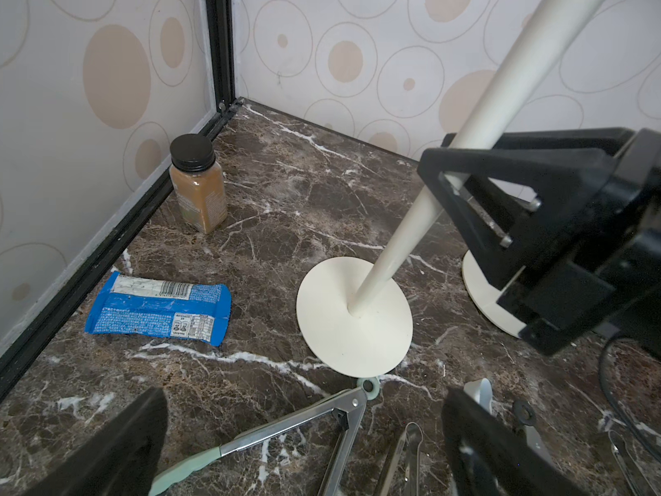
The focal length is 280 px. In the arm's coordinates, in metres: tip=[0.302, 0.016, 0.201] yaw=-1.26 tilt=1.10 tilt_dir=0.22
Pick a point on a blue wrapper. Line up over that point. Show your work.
Blue wrapper: pixel (160, 309)
Spot straight below the gripper: (268, 438)
Error right in the picture ≈ -0.117 m
Error up in the picture ≈ 0.104 m
Picture right, in the arm's axes = (cos(yaw), sin(yaw)) = (cos(-1.26), sin(-1.26)) = (0.306, -0.952)
Picture up, in the arm's axes = (-sin(yaw), cos(yaw)) = (0.952, 0.306)
Move = error right × picture right + error up × picture up = -0.117 × (0.306, -0.952) + 0.104 × (0.952, 0.306) = (0.063, 0.143) m
New position = tip + move = (0.302, 0.016) + (0.063, 0.143) = (0.365, 0.159) m
Distance to move = √(0.063² + 0.143²) = 0.156 m
Lined up already (within 0.02 m)? 0.156 ≥ 0.02, so no
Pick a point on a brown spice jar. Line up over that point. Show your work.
Brown spice jar: pixel (196, 188)
Spot straight below the gripper: (268, 438)
Error right in the picture ≈ -0.093 m
Error up in the picture ≈ 0.203 m
Picture right, in the arm's axes = (cos(yaw), sin(yaw)) = (cos(-1.26), sin(-1.26)) = (0.306, -0.952)
Picture up, in the arm's axes = (-sin(yaw), cos(yaw)) = (0.952, 0.306)
Move = error right × picture right + error up × picture up = -0.093 × (0.306, -0.952) + 0.203 × (0.952, 0.306) = (0.165, 0.151) m
New position = tip + move = (0.302, 0.016) + (0.165, 0.151) = (0.467, 0.167) m
Distance to move = √(0.165² + 0.151²) = 0.224 m
Lined up already (within 0.02 m)? 0.224 ≥ 0.02, so no
